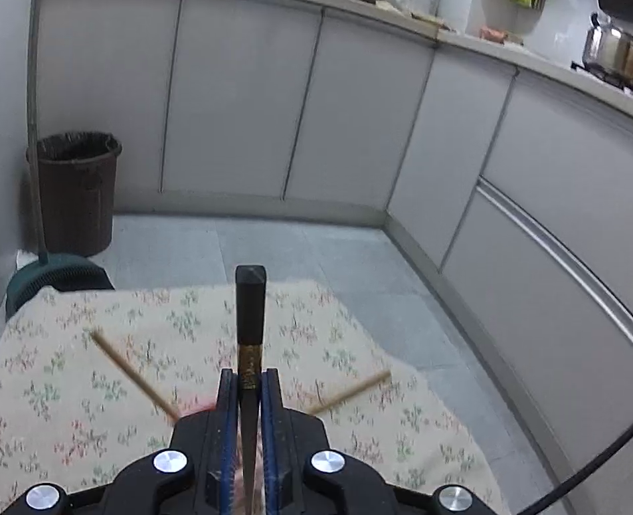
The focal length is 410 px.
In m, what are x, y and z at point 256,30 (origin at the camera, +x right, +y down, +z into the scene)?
(-0.147, -0.642, 1.019)

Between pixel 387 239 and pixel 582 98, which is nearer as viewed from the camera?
pixel 582 98

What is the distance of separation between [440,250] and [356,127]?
47.2 cm

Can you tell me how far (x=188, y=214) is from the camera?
1293 millimetres

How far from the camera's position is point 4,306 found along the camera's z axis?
76.2cm

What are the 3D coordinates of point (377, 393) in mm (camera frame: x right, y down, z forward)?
(84, 177, 517)

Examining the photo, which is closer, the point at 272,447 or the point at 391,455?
the point at 272,447

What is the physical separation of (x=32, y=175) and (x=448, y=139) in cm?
111.6

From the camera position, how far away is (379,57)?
1.175 metres

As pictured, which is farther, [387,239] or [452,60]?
[387,239]

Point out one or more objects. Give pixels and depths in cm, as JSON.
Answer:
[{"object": "brown bin", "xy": [75, 193], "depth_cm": 86.2}, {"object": "floral tablecloth", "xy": [93, 399], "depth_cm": 38.8}, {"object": "broom", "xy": [34, 113], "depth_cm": 59.3}, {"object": "dark chopstick", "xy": [251, 313], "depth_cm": 10.0}]

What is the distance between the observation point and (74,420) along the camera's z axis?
1.179 feet

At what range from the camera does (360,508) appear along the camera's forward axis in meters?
0.064

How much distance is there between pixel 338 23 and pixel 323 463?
4.085ft

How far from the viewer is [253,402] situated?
114 millimetres

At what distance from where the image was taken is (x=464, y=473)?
1.432 ft

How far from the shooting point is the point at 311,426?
0.093 meters

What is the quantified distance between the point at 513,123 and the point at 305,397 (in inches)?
34.18
